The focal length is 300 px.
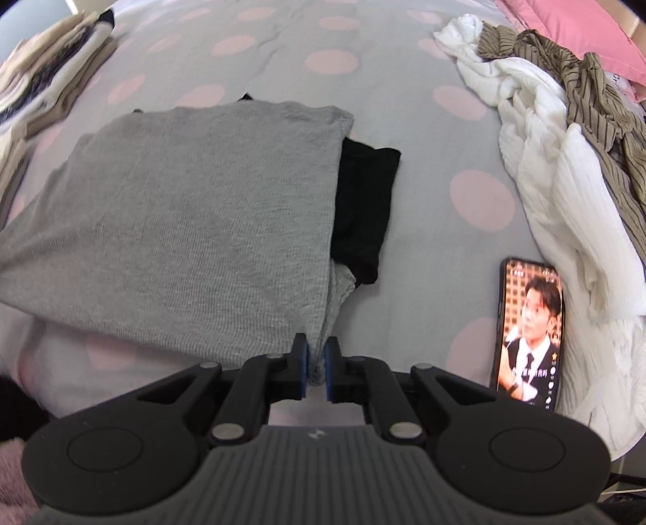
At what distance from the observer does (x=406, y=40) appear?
367mm

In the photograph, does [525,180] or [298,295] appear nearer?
[298,295]

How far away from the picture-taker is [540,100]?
0.224m

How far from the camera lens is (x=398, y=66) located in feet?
1.107

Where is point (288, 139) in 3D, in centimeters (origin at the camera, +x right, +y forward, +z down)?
(-2.9, 27.8, -13.1)

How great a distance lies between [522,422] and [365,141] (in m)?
0.290

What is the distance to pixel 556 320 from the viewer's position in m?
0.209

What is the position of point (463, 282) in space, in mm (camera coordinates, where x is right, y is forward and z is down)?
(123, 236, 8)

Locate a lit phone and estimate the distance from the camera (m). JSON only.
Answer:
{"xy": [529, 330], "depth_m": 0.211}

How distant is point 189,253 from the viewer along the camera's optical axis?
0.232 m

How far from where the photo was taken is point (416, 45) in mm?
363

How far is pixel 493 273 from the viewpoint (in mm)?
237

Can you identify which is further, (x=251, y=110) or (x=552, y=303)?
(x=251, y=110)

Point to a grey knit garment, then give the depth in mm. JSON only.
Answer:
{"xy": [181, 218], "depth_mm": 246}

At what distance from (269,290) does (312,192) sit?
3.57 inches

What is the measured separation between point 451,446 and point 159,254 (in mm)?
249

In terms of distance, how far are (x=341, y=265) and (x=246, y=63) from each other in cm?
34.0

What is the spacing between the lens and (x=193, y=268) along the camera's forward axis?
227mm

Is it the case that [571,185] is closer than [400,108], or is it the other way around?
[571,185]
